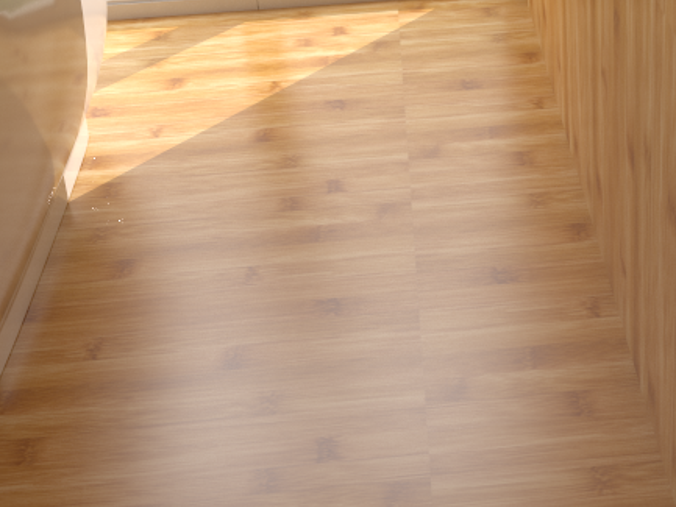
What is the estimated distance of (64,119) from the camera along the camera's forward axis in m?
2.55

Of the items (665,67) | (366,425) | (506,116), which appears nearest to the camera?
(665,67)

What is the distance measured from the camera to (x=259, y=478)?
202 cm

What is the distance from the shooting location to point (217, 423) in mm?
2143

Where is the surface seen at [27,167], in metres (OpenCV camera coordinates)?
(-0.49, -0.14, 2.28)

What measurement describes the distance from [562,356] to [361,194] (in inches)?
27.0

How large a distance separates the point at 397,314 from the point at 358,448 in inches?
14.2

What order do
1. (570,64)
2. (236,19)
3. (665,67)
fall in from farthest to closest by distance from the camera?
(236,19)
(570,64)
(665,67)

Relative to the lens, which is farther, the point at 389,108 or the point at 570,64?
the point at 389,108

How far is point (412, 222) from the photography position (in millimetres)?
2618

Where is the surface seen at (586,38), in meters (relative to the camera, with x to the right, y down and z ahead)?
(0.44, -0.38, 2.42)

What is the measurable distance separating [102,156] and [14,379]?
2.62 feet

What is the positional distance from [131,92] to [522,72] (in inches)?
35.4

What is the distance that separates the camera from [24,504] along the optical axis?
203 cm

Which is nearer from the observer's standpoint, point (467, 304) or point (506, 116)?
point (467, 304)

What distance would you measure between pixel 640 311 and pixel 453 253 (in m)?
0.53

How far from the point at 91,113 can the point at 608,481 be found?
66.8 inches

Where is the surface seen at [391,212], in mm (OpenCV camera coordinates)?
(103, -78, 2659)

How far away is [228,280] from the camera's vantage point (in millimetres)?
2504

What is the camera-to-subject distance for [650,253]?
191 centimetres

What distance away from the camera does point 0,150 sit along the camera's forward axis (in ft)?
7.05

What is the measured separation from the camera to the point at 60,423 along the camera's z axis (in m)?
2.19

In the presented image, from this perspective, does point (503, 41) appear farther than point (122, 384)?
Yes
